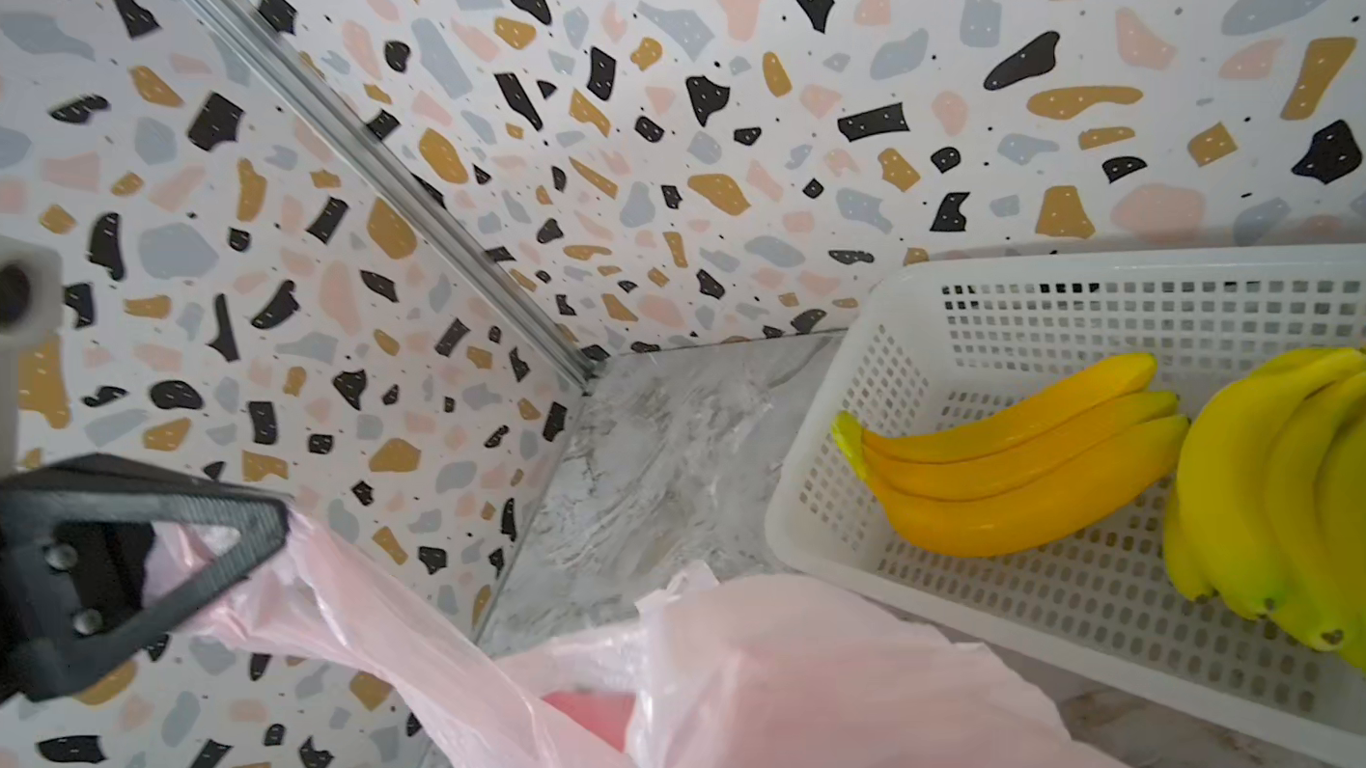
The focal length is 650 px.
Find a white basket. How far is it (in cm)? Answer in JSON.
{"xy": [968, 333], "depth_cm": 53.5}
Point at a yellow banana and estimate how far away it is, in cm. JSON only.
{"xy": [1123, 373], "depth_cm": 42.7}
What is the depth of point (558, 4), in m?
0.526
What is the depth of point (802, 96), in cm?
51.7
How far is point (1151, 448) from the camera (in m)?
0.390
